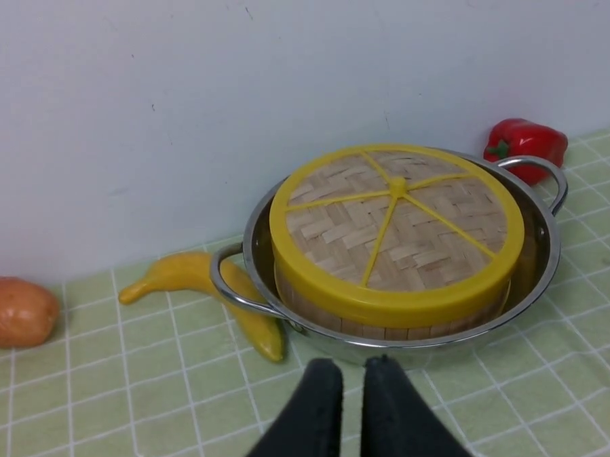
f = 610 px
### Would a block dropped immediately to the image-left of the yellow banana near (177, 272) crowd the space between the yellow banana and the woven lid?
No

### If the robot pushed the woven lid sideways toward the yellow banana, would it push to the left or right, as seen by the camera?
Left

